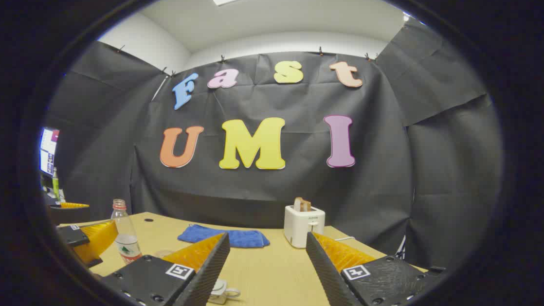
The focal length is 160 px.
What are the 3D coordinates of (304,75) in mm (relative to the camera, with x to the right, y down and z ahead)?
(217, -599, 915)

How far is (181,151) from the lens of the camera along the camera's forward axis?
0.85m

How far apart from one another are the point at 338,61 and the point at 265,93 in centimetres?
65.6

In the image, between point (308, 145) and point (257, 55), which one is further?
point (257, 55)

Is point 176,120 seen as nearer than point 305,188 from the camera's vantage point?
No

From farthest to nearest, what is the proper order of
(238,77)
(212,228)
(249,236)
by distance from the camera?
(238,77) → (212,228) → (249,236)

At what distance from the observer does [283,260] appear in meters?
0.37

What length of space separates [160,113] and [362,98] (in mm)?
1448

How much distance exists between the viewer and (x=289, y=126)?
802 millimetres

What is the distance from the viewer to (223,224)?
0.71m

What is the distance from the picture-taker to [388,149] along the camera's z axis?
64.5 centimetres

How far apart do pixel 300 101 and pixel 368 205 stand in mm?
743

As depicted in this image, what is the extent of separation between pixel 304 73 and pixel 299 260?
45.22 inches

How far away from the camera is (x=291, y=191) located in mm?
722

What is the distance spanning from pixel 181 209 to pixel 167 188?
17.4 cm

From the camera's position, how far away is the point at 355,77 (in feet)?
2.68

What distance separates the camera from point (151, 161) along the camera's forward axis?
83.3 centimetres

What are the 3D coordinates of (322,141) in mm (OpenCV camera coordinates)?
(253, -66, 742)

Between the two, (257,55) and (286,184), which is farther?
(257,55)

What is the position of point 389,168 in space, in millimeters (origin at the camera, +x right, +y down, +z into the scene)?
(606, 71, 624)

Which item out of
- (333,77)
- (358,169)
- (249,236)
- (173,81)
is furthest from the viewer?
(173,81)

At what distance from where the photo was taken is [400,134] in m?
0.64

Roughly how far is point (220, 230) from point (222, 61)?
144.1cm
